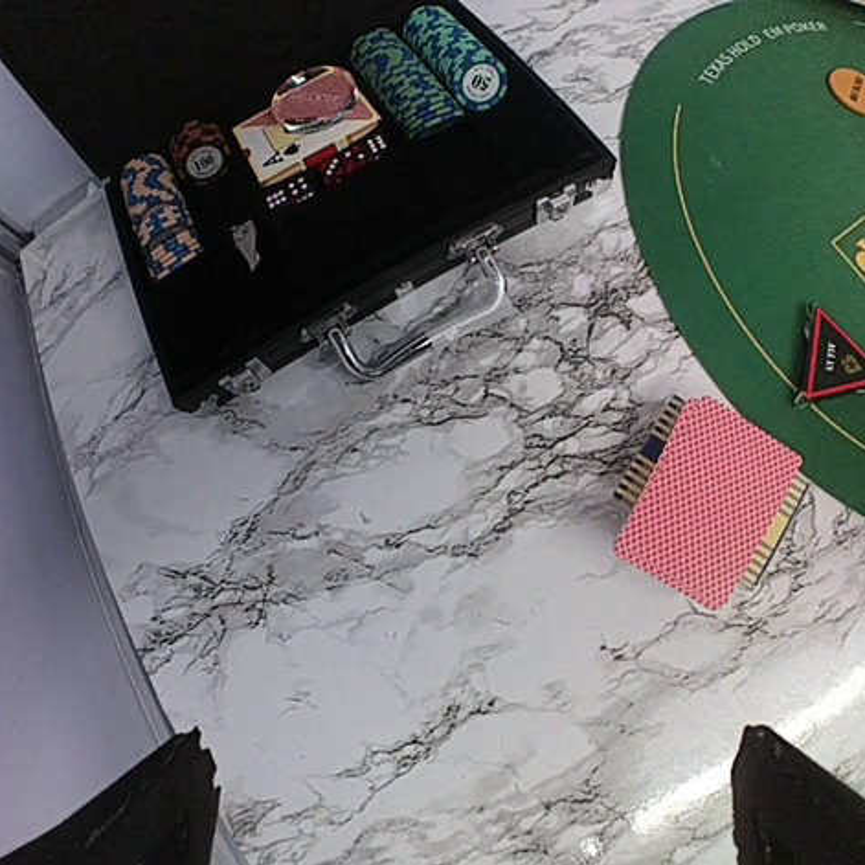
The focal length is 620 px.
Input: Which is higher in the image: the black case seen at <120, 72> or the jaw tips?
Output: The black case seen at <120, 72>.
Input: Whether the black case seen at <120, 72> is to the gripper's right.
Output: No.
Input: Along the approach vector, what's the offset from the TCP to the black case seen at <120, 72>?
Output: About 31.7 centimetres.
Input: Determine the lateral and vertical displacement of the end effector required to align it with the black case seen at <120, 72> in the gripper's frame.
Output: Left by 22.5 centimetres, then up by 18.3 centimetres.
